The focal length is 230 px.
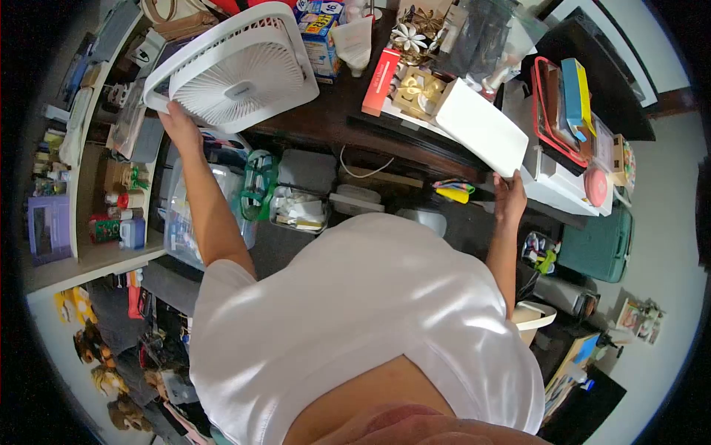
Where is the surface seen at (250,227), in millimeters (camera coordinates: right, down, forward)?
(-621, 76, 1103)

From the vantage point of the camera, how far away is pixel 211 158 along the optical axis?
1117 mm

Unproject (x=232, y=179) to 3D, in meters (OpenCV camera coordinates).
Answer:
(-0.572, -0.146, 0.839)

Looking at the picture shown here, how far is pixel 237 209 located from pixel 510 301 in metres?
1.066

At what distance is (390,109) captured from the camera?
1.508 feet

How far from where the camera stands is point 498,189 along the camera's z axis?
17.09 inches

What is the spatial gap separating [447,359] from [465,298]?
0.063 meters

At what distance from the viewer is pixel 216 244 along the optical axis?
310mm

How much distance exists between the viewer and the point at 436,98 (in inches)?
16.81

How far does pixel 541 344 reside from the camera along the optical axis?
3.245 feet

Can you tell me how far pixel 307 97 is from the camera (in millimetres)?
447

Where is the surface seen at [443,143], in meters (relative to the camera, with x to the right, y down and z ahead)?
(0.173, -0.159, 0.481)

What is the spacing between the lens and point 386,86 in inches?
16.31

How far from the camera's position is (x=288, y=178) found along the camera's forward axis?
39.27 inches

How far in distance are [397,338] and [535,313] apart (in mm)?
1298
